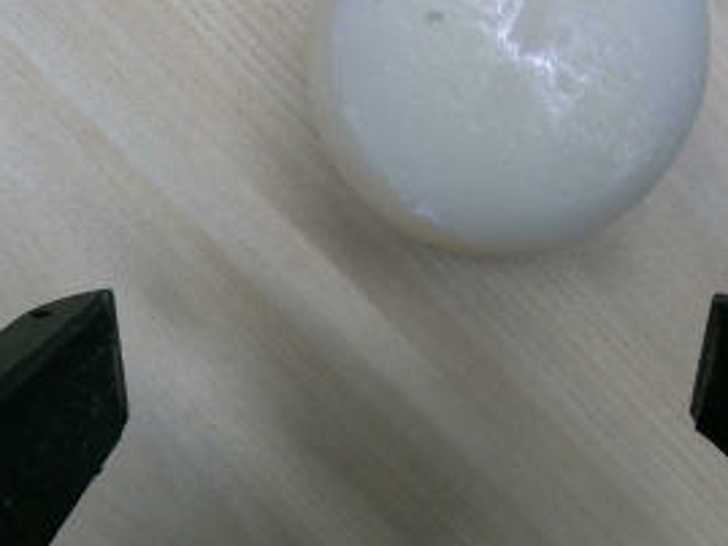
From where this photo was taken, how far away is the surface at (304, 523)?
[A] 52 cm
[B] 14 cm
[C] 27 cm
[B] 14 cm
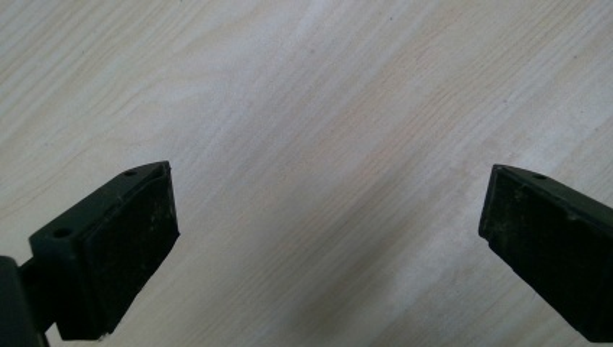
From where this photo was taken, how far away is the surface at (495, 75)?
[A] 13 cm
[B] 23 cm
[A] 13 cm
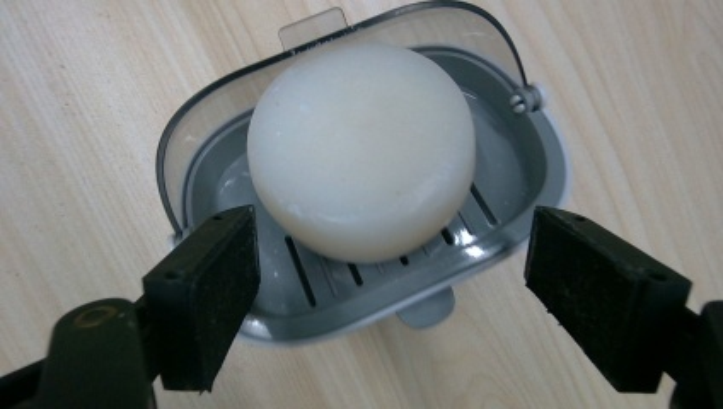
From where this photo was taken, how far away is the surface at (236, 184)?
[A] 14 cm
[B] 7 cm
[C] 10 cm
[A] 14 cm
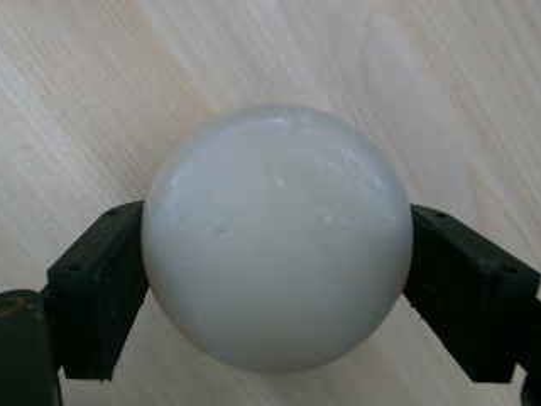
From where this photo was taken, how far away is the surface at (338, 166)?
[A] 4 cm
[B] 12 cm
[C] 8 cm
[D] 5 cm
[C] 8 cm
